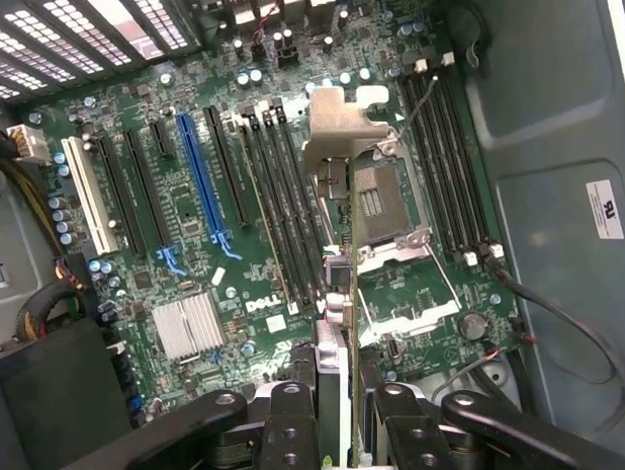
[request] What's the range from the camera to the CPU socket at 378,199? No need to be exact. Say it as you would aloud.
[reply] twelve inches
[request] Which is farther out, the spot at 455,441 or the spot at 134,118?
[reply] the spot at 134,118
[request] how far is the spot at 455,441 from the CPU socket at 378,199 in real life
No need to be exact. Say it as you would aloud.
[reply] nine inches
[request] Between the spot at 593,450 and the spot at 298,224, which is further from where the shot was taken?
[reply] the spot at 298,224
